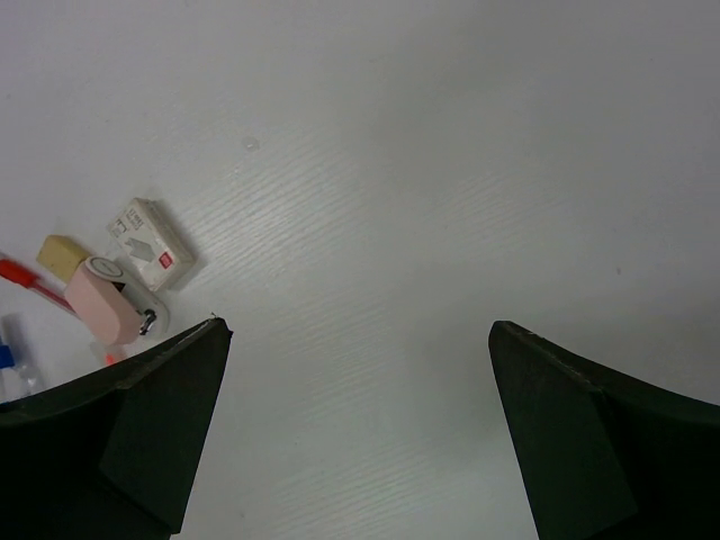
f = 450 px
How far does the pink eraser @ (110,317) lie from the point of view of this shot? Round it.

26 centimeters

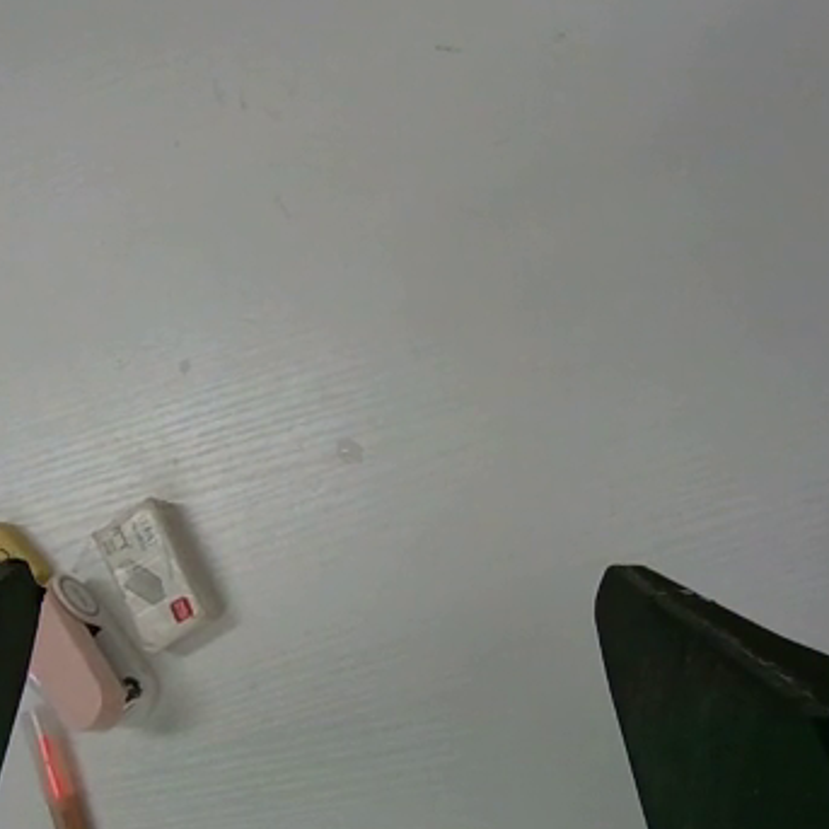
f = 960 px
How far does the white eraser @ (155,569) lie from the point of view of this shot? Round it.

38 centimeters

